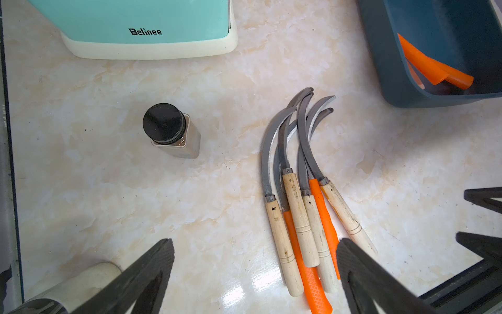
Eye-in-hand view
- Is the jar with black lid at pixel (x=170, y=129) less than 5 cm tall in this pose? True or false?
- False
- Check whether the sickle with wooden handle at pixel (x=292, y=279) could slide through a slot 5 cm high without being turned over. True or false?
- True
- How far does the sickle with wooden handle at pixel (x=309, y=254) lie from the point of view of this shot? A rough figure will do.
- About 25 cm
